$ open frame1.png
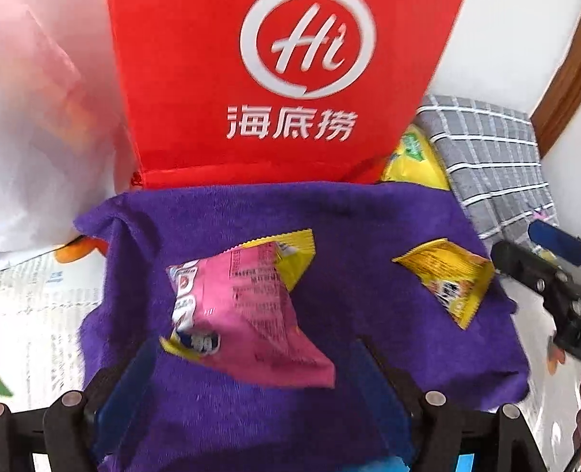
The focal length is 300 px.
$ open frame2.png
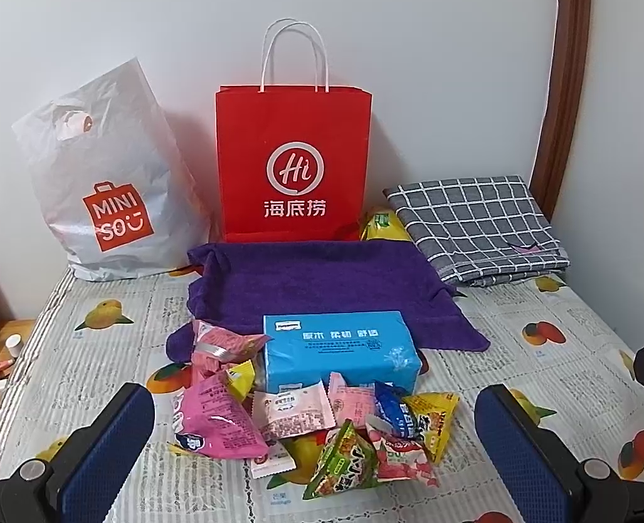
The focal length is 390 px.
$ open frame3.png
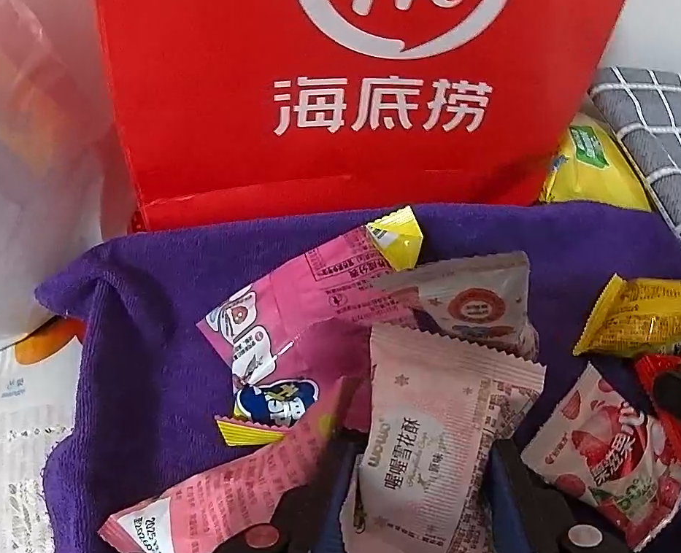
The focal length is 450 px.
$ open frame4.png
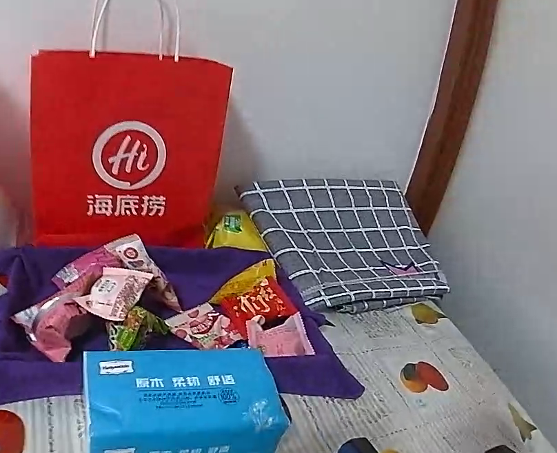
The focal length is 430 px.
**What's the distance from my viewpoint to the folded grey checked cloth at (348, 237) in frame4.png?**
From where the picture was taken, the folded grey checked cloth at (348, 237) in frame4.png is about 67.8 centimetres away.

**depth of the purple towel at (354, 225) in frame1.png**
The camera sees the purple towel at (354, 225) in frame1.png at a depth of 26.9 centimetres.

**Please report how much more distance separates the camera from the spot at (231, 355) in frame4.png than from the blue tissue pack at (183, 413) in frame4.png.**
Along the optical axis, the spot at (231, 355) in frame4.png is offset behind the blue tissue pack at (183, 413) in frame4.png by 7.1 centimetres.

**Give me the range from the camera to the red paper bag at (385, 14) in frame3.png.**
The camera is separated from the red paper bag at (385, 14) in frame3.png by 15.1 centimetres.

